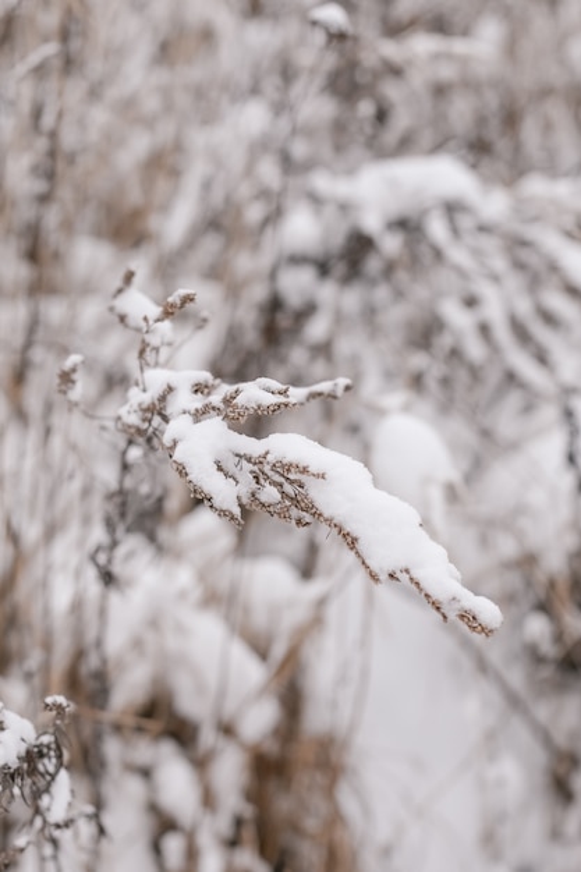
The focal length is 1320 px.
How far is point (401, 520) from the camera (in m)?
0.471
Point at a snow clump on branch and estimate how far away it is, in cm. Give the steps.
Location: (287, 474)
Opposite edges: (114, 309), (499, 619)
Span in pixels = √((499 − 114)² + (619 − 309)²) = 494 px
Physical span ≈ 18.0 cm
Distance = focal length × physical span / span in pixels = 1320 × 18.0 / 494 = 48.1 cm
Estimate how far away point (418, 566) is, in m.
0.462
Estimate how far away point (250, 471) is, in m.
0.497
